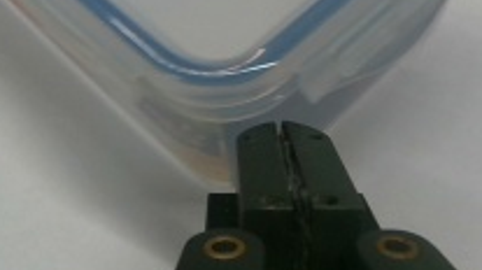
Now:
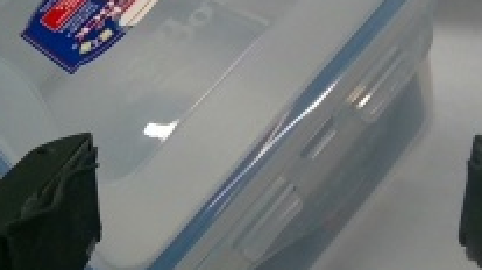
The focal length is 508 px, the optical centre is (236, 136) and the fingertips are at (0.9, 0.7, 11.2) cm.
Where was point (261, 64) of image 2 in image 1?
out of view
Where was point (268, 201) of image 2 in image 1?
[373, 18]
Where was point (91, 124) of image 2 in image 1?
out of view
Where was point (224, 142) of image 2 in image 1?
out of view
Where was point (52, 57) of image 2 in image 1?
out of view
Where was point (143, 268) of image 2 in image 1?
[242, 59]
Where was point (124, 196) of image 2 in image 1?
out of view
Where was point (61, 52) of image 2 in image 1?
out of view
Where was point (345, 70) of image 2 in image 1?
out of view
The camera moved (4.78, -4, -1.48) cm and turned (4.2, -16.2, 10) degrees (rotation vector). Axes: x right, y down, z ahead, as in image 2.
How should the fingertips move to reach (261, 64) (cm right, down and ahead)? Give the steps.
Same point in image 1: out of view, so can't triangulate
Depth by eye ≈ 12.8 cm
Right of the camera = (x - centre x) · depth / focal length = (261 - 236) · 12.8 / 508 = 0.6 cm
Down from the camera = (y - centre y) · depth / focal length = (64 - 136) · 12.8 / 508 = -1.8 cm
Offset = (right, down, depth) - fingertips = (0.6, -1.8, 12.8) - (0.9, 0.7, 11.2) = (-0.3, -2.5, 1.6) cm
Between the fingers? no
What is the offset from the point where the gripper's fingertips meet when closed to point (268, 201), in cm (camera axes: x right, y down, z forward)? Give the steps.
Same point in image 1: (373, 18)
Lens distortion: small
Without the rotation = (373, 18) rotated by (-4.2, 16.2, -10) degrees = (517, 7)
Shift in x = 517 - 268 = 249 px
Pixels from centre = 517 - 236 = 281 px
Depth = (focal length · move right - pixels from centre · move ahead) / shift = (508 · 4.78 - 281 · (-1.48)) / 249 = (2428.24 - (-415.88)) / 249 = 2844.12 / 249 = 11.4 cm
Right of the camera = (x - centre x) · depth / focal length = (268 - 236) · 11.4 / 508 = 0.7 cm
Down from the camera = (y - centre y) · depth / focal length = (201 - 136) · 11.4 / 508 = 1.5 cm
Offset = (right, down, depth) - fingertips = (0.7, 1.5, 11.4) - (0.9, 0.7, 11.2) = (-0.2, 0.8, 0.2) cm
Between the fingers? yes
